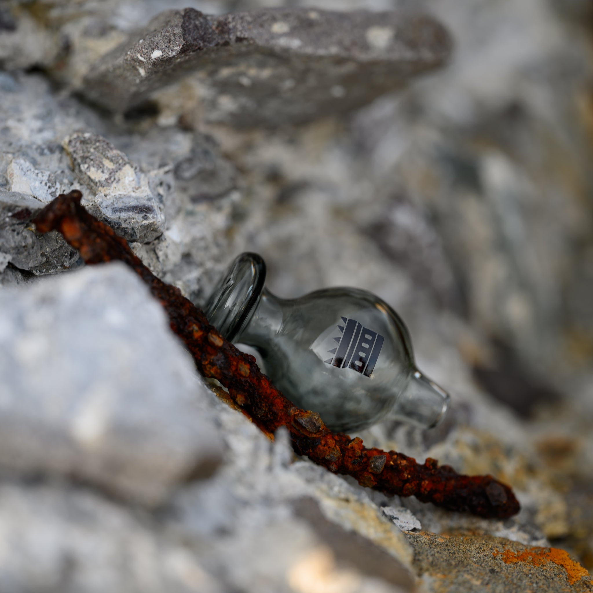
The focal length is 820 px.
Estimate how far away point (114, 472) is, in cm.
10.6
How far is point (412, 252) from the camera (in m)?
0.210
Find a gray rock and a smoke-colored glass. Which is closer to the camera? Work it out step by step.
Gray rock: at (270, 62), depth ~ 15.7 cm
Smoke-colored glass: at (327, 349), depth ~ 13.6 cm
Compare the depths: 13.6 < 15.7
Closer to the camera: smoke-colored glass
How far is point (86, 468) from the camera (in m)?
0.106
